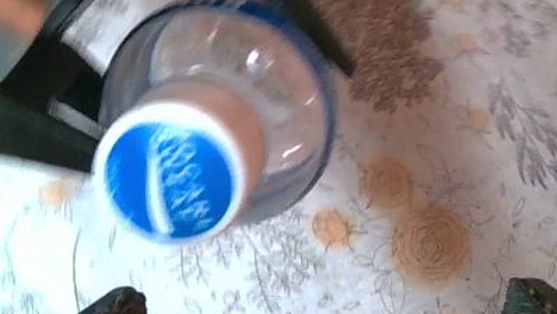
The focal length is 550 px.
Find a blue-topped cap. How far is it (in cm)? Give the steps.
Location: (178, 163)
Edge pixels: (133, 229), (229, 90)
Size in the image = sqrt((229 - 133)^2 + (229 - 90)^2) = 169 px
Actual size: about 3.3 cm
Distance = focal length * actual size / size in the image = 550 * 3.3 / 169 = 10.7 cm
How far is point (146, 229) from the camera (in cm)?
10.2
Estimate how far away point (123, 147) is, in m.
0.097
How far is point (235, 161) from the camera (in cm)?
9.9
